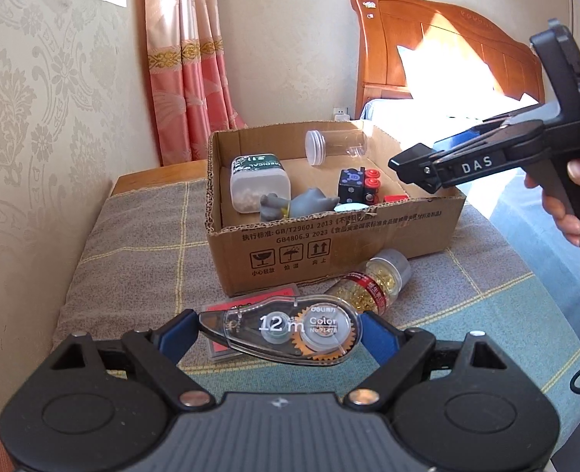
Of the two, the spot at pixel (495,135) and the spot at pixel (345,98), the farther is the spot at pixel (345,98).
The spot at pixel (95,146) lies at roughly 37.4 cm from the camera.
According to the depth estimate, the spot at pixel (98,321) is 21.8 cm from the camera.
